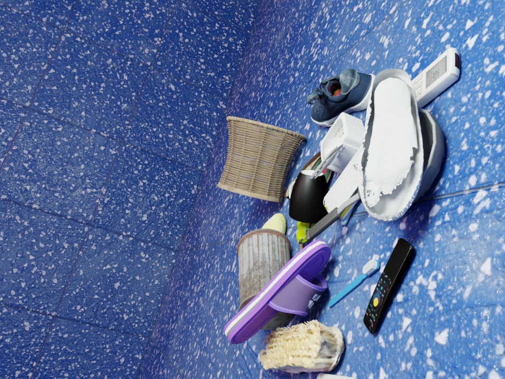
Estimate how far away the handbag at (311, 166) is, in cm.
116.4
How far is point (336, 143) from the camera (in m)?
0.979
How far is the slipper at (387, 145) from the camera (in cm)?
73.8
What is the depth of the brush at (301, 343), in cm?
90.2
